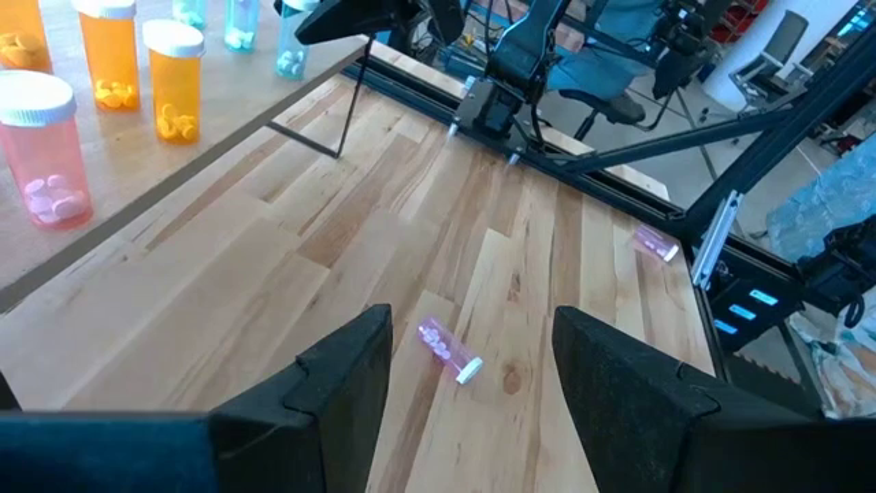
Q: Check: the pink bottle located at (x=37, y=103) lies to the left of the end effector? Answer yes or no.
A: yes
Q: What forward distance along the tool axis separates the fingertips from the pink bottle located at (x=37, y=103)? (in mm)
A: about 72 mm
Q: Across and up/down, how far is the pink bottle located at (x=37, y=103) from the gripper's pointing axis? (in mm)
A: 158 mm left, 51 mm up
